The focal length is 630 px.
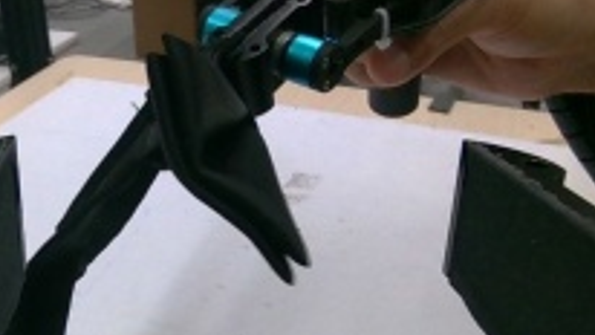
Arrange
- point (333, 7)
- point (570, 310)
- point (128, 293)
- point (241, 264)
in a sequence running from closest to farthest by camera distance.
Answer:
point (570, 310), point (333, 7), point (128, 293), point (241, 264)

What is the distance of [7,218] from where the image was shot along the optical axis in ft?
0.289

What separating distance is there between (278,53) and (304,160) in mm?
343

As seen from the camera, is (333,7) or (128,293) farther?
(128,293)

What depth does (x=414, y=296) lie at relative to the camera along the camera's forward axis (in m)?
0.398

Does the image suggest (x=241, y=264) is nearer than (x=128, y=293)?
No

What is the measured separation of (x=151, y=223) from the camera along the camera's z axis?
1.449ft

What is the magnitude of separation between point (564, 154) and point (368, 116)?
0.163 metres

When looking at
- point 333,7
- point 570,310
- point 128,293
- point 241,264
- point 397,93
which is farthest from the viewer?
point 241,264

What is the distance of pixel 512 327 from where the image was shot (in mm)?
94

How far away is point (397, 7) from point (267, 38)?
0.145 ft

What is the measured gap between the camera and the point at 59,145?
531mm

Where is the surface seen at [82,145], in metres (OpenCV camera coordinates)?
(-0.190, -0.019, 0.533)

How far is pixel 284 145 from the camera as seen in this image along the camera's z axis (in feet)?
1.810

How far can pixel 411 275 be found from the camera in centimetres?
41.5

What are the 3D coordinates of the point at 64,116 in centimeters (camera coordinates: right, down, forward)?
(-22.5, -4.9, 57.9)

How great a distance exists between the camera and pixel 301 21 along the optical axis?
200 mm

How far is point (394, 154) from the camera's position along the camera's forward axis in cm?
54.9

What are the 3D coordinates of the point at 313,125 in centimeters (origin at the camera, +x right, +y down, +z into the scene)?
(1.2, -3.9, 58.7)

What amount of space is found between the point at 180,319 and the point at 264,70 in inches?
8.63

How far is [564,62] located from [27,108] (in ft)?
1.607
